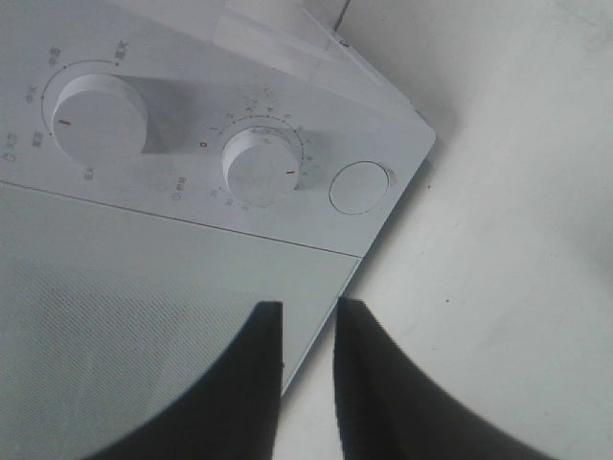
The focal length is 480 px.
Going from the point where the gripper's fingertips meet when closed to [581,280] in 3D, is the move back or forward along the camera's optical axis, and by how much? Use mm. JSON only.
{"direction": "forward", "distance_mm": 74}

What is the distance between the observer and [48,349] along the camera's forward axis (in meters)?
0.287

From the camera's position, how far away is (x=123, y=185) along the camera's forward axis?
9.42 inches

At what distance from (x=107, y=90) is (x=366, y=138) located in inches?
5.08

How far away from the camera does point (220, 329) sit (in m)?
0.315

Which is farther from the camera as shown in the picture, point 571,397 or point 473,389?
point 473,389

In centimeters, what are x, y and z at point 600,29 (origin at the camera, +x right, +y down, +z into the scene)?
(13.4, -8.3, 22.1)

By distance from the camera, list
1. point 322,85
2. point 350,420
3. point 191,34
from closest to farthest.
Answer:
1. point 350,420
2. point 191,34
3. point 322,85

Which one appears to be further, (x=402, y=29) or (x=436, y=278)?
(x=402, y=29)

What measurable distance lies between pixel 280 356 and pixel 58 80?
0.539 feet

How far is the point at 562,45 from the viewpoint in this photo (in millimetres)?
237

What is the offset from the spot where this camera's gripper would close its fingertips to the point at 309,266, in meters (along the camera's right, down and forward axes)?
(0.002, 0.004, 0.181)

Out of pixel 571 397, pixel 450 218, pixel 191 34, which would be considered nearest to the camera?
pixel 571 397

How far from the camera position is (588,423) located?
17.6cm

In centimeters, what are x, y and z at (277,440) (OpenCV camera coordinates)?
(-2.3, 17.7, 37.3)

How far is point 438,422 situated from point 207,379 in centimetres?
3.7

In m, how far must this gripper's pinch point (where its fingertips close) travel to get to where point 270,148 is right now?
0.127

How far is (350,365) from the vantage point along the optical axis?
94 mm

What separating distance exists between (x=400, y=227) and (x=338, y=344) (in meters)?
0.209

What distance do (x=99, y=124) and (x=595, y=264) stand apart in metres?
0.211

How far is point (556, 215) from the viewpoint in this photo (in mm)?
212

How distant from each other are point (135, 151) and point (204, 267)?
0.091 meters

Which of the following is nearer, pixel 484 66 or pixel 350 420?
pixel 350 420

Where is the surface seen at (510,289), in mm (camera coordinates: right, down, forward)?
(94, 36, 222)

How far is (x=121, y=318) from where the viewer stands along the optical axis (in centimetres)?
28.8

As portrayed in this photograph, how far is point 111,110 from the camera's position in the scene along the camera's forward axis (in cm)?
20.3

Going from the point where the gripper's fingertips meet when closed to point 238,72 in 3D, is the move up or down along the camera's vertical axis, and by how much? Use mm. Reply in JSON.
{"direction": "up", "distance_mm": 95}
